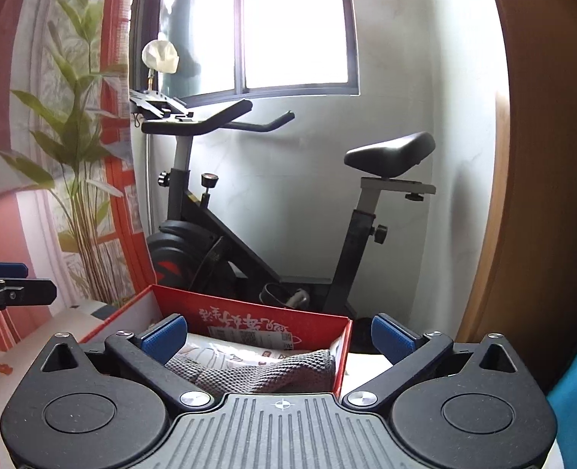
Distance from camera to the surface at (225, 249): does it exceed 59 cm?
Yes.

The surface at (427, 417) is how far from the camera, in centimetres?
4.5 cm.

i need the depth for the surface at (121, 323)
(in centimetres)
34.0 cm.

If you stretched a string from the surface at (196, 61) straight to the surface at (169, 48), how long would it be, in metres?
0.158 m.

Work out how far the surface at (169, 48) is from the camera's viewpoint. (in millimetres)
1057 mm.

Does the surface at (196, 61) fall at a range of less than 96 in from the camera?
Yes.

